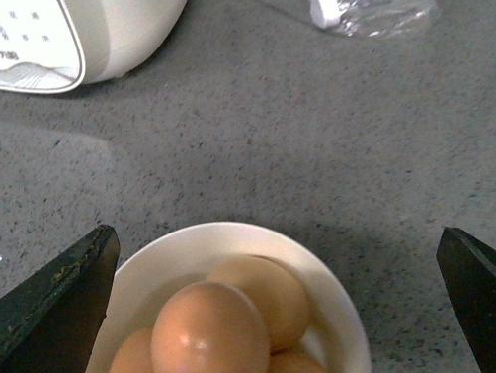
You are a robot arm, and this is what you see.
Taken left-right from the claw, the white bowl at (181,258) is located 4 centimeters left.
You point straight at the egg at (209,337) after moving 2 centimeters left and 4 centimeters down.
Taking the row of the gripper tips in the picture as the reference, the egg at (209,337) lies below it.
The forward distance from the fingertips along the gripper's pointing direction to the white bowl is 6 centimeters.
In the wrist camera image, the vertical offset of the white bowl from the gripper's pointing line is 7 centimeters down.
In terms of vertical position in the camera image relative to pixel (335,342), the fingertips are further up.
